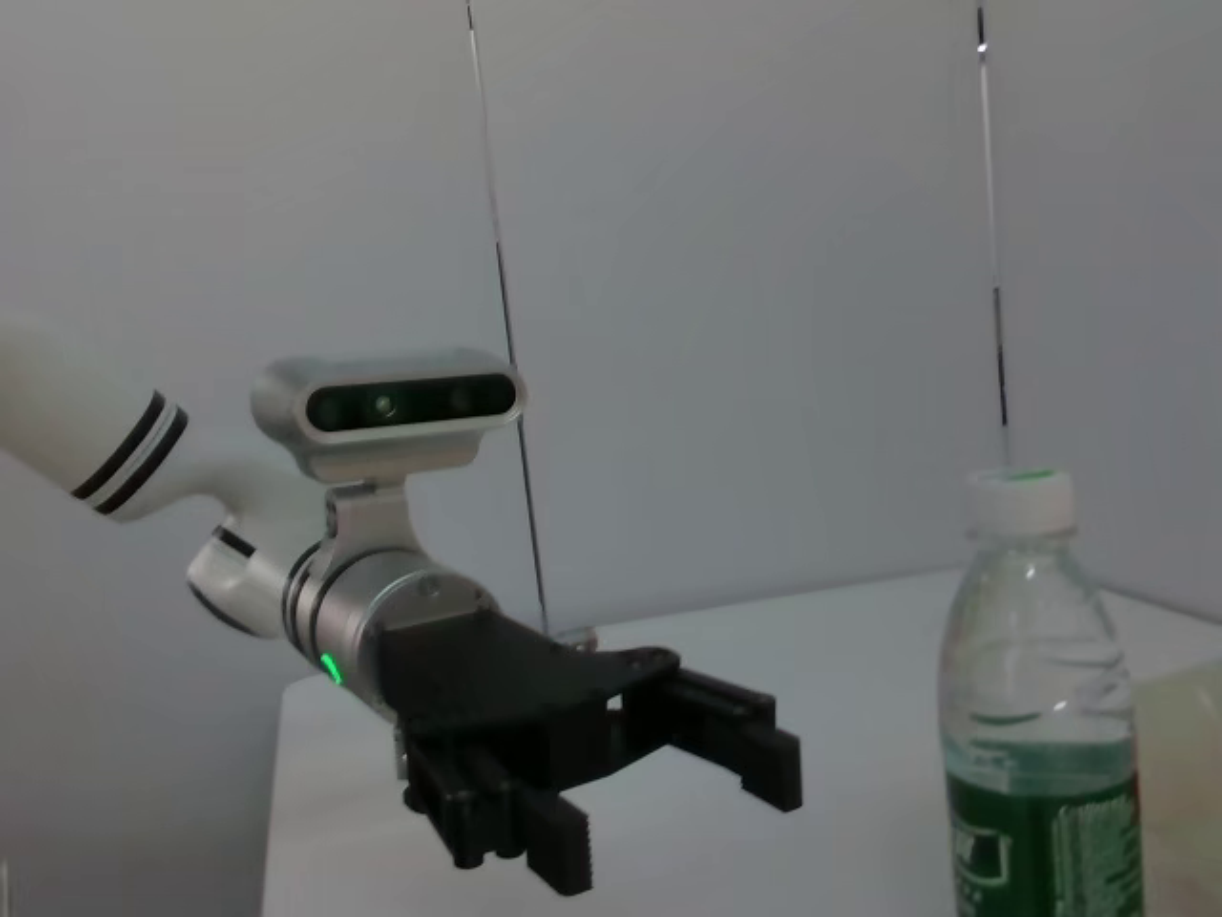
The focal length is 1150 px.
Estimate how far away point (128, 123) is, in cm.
77.2
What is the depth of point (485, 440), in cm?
86.0
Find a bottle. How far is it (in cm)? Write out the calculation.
Pixel: (1039, 747)
Edge pixels: (939, 701), (1133, 690)
Apparent span = √((1133 − 939)² + (701 − 690)²) = 194 px
Actual span ≈ 5.9 cm
Distance from the camera = focal length × actual span ÷ apparent span = 1150 × 5.9 ÷ 194 = 35.0 cm
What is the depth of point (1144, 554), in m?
0.82
